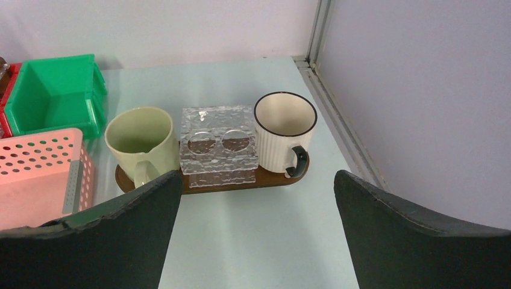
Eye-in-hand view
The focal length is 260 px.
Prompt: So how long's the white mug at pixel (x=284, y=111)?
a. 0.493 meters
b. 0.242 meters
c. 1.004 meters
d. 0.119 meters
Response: d. 0.119 meters

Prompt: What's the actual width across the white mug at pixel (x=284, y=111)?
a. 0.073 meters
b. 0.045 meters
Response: a. 0.073 meters

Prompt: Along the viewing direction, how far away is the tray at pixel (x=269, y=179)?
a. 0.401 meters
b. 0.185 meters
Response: a. 0.401 meters

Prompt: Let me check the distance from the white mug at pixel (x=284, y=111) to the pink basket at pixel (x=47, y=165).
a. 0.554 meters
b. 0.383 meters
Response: b. 0.383 meters

